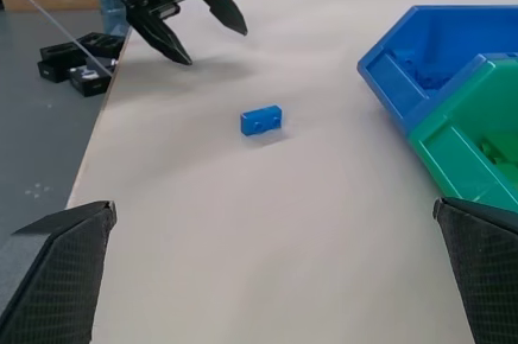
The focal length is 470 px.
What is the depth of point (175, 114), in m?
0.38
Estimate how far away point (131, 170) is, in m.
0.32
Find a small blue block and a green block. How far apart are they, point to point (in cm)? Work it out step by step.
Small blue block: at (264, 120), depth ~ 34.9 cm
Green block: at (504, 147), depth ~ 27.4 cm
Gap across the image ~ 14.2 cm
Depth gap = 34.9 - 27.4 = 7.5 cm
Straight-line distance = sqrt(gap across the image**2 + depth gap**2) = sqrt(14.2**2 + 7.5**2) = 16.1 cm
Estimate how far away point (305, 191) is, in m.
0.29
